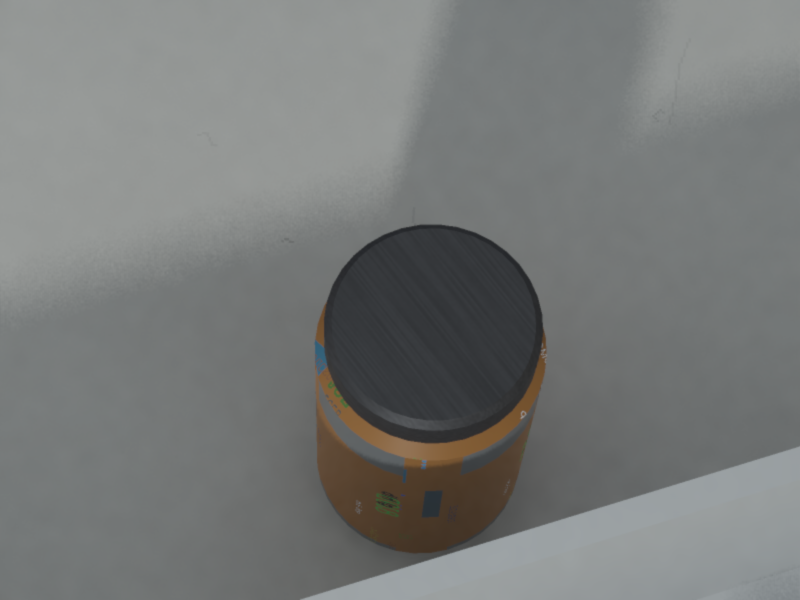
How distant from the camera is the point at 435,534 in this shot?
67.5 centimetres

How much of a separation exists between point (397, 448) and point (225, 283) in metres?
0.142

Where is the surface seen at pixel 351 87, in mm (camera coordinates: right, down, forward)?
(-16, -68, 755)

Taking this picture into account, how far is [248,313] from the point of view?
726mm

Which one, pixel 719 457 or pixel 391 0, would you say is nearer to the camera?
pixel 719 457

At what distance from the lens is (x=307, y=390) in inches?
28.27

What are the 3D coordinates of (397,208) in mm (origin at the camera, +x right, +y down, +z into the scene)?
(-1, -29, 740)

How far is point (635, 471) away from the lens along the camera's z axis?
712mm

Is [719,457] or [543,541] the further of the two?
[719,457]

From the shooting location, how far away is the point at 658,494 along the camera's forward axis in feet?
1.918

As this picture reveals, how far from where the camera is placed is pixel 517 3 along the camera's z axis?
0.767 meters

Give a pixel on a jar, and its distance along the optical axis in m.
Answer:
(426,386), 0.592 m

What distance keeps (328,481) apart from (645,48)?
187 millimetres

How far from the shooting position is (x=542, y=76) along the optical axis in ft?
2.486

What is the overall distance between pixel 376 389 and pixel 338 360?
0.041 feet

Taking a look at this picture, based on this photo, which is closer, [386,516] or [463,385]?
[463,385]

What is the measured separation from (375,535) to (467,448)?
9.0 centimetres

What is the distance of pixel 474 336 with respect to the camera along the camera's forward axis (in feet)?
1.958
